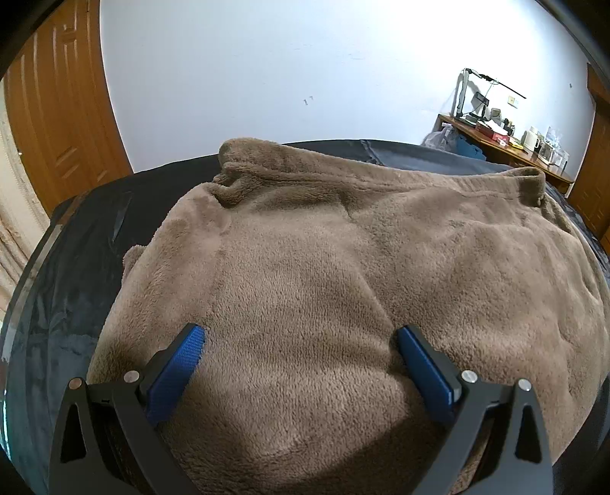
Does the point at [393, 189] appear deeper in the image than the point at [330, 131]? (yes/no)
no
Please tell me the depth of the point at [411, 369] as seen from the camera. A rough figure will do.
77 mm
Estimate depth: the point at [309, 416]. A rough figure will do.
67 mm
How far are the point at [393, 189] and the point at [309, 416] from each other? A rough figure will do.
164 mm
